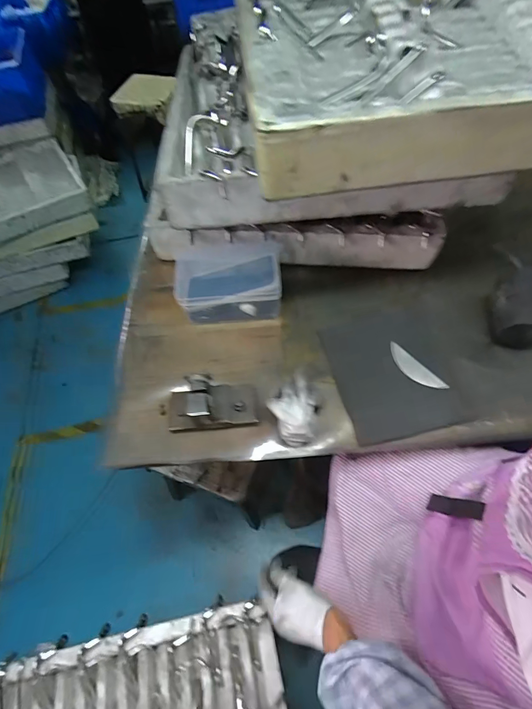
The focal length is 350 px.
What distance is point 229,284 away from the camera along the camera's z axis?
0.70 m

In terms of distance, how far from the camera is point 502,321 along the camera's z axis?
54.4cm

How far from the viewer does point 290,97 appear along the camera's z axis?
38.3cm

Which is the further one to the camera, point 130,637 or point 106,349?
point 106,349

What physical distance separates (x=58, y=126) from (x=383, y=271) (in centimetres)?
213.8

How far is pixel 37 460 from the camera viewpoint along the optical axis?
130.7 centimetres

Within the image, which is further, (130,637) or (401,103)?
(130,637)

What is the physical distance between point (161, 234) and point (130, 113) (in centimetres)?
149.9

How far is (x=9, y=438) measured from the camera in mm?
1432

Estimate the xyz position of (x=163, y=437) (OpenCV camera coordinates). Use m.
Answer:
(-0.155, 0.126, 0.530)

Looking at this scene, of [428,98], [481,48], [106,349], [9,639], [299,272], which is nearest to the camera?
[428,98]

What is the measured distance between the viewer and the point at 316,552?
681mm

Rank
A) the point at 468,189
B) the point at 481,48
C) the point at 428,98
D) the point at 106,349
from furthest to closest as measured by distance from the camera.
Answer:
the point at 106,349 → the point at 468,189 → the point at 481,48 → the point at 428,98

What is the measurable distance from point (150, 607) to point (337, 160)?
51.18 inches

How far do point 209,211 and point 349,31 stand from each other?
0.32 metres

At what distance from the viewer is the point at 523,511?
23.9 centimetres

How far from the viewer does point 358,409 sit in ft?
1.76

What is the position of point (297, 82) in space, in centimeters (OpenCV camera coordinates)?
(3.6, -31.5, 40.6)

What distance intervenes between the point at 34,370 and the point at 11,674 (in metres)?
1.24

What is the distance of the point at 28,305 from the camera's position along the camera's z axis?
69.83 inches

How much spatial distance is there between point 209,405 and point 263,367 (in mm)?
137

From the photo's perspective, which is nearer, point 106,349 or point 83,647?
point 83,647

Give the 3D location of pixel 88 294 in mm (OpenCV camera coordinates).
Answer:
(-977, -331, 1928)
